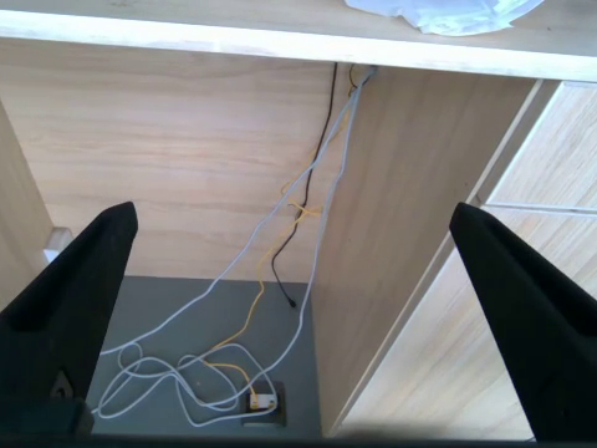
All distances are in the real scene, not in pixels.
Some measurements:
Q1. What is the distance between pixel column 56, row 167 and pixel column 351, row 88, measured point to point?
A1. 74.5cm.

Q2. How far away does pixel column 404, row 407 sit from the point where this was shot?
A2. 79.9cm.

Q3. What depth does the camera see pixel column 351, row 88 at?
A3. 86.9cm.

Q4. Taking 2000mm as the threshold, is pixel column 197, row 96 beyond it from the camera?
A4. No.

